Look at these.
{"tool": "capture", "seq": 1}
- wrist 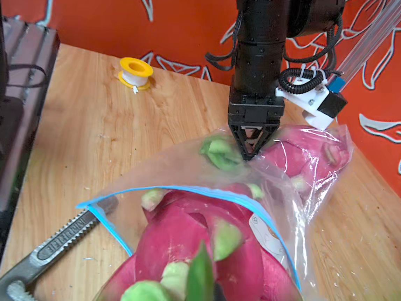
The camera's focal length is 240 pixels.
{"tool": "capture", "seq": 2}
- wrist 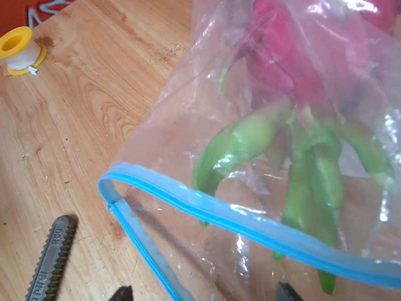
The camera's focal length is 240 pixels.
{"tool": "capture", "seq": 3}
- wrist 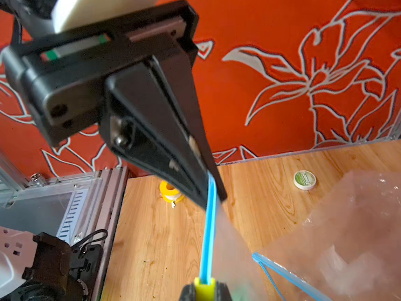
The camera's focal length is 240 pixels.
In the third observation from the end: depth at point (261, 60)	28 cm
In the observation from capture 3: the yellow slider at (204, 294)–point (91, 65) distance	10 cm
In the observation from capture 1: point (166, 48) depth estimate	54 cm
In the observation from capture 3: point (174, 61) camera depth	13 cm
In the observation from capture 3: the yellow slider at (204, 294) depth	8 cm
